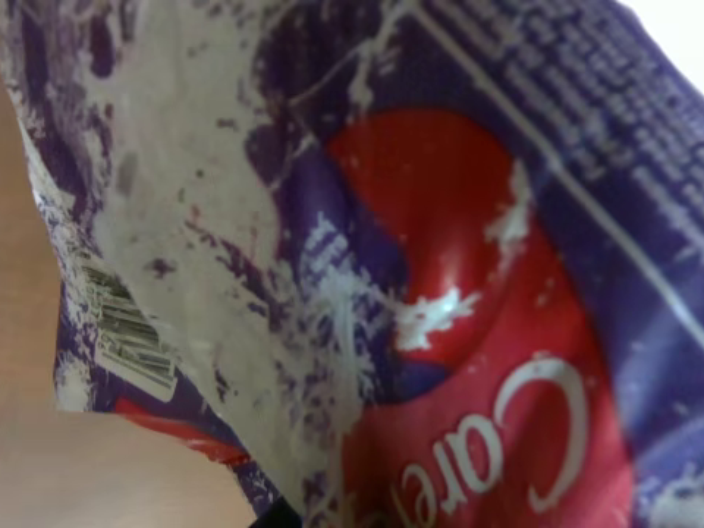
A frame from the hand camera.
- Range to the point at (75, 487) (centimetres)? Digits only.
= 33.4
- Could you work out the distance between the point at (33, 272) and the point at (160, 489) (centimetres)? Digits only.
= 17.7
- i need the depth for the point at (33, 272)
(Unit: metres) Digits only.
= 0.351
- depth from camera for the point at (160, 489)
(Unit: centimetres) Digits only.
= 35.5
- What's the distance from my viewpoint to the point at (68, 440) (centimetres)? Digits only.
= 33.8
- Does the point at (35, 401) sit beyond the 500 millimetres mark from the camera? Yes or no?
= No
